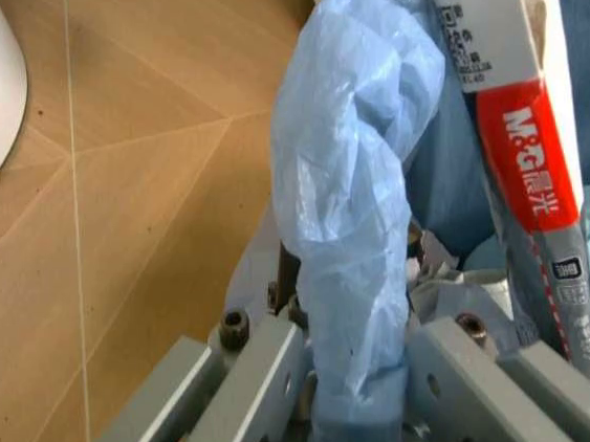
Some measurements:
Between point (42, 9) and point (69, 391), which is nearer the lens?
Point (69, 391)
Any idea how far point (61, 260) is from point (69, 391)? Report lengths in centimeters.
10.6 centimetres
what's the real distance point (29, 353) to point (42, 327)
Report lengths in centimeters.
2.0 centimetres
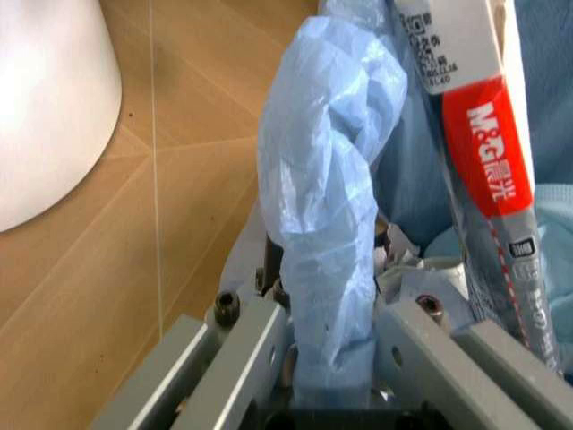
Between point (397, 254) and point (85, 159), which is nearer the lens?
Point (397, 254)
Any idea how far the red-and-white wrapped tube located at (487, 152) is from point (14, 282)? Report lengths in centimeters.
48.4 centimetres
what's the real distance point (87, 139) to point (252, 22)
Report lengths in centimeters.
34.7 centimetres
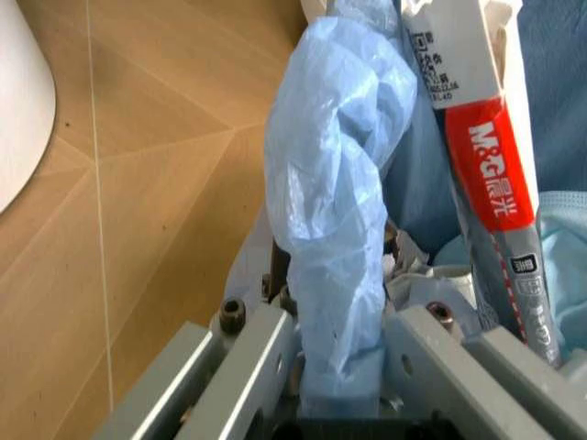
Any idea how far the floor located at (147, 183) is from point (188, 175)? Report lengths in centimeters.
5.6 centimetres
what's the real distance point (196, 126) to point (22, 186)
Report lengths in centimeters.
22.8 centimetres
